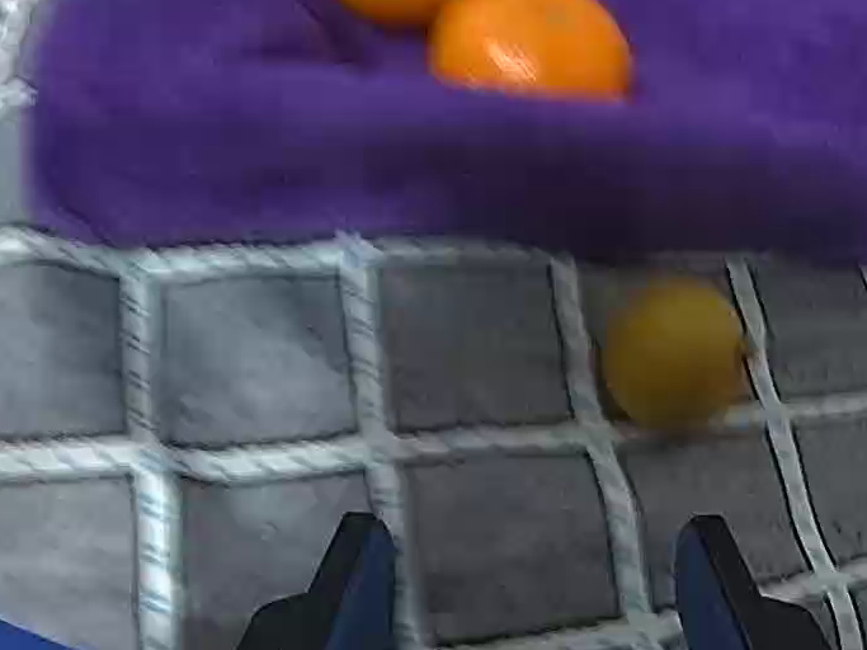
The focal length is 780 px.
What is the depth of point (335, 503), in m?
0.124
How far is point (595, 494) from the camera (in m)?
0.141
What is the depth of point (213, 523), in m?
0.115
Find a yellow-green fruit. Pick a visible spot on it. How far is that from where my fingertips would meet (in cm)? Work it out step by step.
Where the fingertips would meet: at (531, 541), depth ≈ 13.1 cm
Yellow-green fruit: at (674, 352), depth ≈ 13.8 cm
Forward = object depth - fingertip depth = 13.8 - 13.1 = 0.7 cm
Right of the fingertips ≈ 2.5 cm
Down from the fingertips ≈ -3.2 cm
Straight-line distance = √(forward² + right² + down²) = √(0.7² + 2.5² + (-3.2)²) = 4.1 cm
